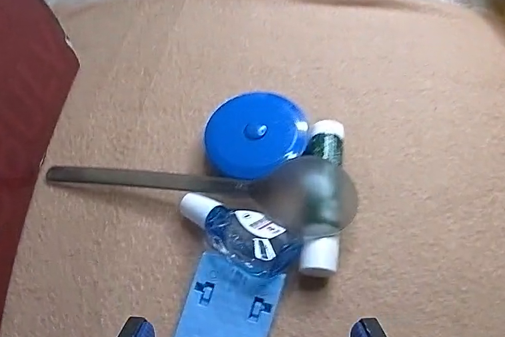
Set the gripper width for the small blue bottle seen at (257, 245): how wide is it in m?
0.021 m
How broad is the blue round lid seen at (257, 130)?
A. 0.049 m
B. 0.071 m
A
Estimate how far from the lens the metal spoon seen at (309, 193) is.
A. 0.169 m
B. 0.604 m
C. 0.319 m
A
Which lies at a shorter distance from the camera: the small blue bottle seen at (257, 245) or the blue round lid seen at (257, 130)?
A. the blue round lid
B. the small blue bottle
B
